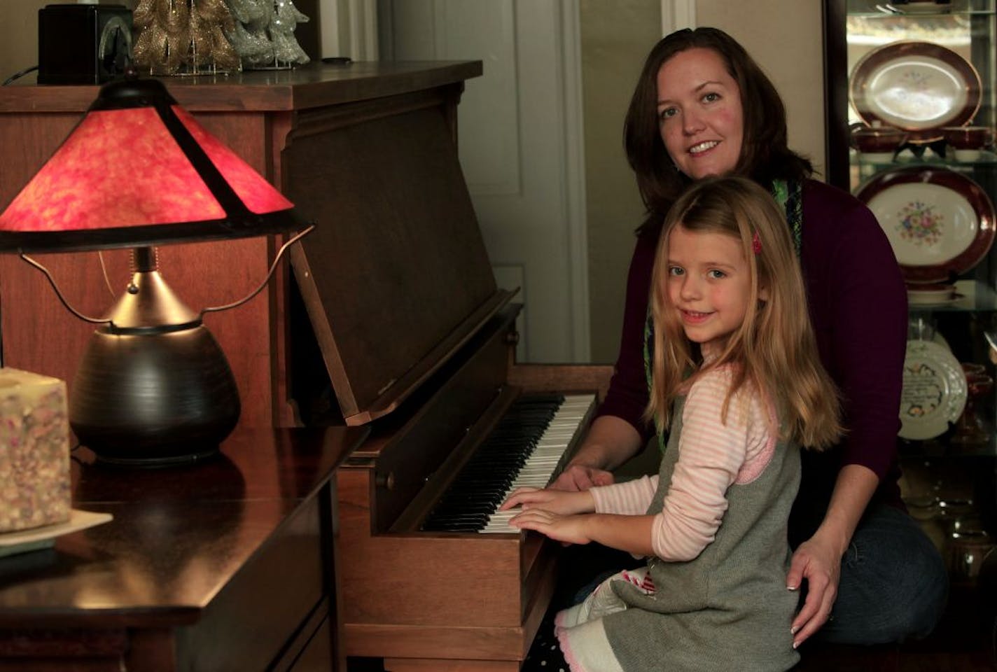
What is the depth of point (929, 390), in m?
3.760
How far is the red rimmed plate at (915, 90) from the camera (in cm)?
372.1
